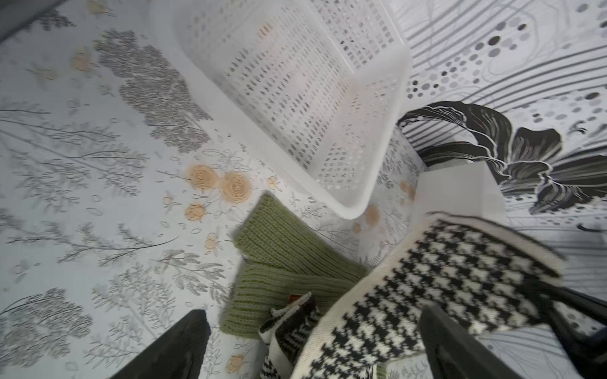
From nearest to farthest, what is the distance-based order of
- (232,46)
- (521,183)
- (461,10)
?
1. (232,46)
2. (461,10)
3. (521,183)

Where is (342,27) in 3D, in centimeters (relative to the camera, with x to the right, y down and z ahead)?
(7.2, -27.6, 40.1)

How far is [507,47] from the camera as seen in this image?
36.4 cm

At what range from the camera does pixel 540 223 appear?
25.27 inches

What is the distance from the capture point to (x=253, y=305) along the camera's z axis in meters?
0.278

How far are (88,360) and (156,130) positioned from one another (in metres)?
0.203

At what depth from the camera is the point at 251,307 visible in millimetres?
276

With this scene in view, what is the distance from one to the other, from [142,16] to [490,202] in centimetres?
63.3

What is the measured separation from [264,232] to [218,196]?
2.85 inches

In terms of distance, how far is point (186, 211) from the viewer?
0.820 ft

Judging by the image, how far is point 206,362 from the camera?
0.803ft

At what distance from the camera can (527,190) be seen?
568 mm

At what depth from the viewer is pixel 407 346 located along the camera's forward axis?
0.736 feet

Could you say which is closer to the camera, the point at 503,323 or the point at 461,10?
the point at 503,323

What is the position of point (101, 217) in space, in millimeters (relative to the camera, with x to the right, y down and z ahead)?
(-185, 24, 209)

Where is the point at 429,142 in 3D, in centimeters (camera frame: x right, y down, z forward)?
(33.3, -11.6, 57.6)

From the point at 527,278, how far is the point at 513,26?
0.360 metres

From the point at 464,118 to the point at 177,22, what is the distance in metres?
0.558

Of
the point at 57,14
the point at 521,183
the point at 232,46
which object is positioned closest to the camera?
the point at 57,14

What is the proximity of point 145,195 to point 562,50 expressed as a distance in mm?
618

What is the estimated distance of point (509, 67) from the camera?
383 millimetres

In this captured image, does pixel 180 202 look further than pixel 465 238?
No

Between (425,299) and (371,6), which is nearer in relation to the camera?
(425,299)
